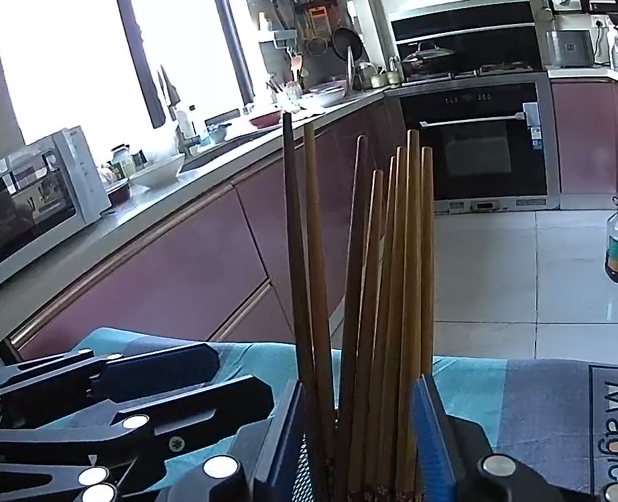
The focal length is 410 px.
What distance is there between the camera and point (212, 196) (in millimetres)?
1007

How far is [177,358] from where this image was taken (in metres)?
0.144

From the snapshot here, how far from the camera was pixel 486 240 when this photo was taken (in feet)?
6.215

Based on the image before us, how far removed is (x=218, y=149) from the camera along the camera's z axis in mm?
1563

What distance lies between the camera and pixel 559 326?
1.205m

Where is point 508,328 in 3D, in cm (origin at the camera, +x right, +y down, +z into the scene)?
(68.7, 26.0, 128.7)

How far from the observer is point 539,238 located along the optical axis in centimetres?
175.7

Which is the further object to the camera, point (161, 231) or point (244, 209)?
point (244, 209)

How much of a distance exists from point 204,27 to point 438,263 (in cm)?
172.8

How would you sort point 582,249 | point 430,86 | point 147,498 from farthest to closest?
point 430,86
point 582,249
point 147,498

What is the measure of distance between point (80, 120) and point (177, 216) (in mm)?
850

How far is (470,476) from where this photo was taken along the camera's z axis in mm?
67

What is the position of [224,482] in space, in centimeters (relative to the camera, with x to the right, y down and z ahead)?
(-1.7, 4.3, 6.9)

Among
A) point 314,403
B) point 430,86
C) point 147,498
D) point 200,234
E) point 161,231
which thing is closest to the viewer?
point 147,498

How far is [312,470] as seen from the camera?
6.24 inches

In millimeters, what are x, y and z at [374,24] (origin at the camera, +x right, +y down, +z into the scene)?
(377, -1475, 2352)

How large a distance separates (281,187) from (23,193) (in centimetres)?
76.2

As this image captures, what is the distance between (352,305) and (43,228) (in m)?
0.877

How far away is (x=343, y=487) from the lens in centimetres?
15.2

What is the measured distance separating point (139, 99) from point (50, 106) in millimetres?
452

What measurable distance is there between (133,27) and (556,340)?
2095 millimetres

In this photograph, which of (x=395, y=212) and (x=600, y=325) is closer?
(x=395, y=212)
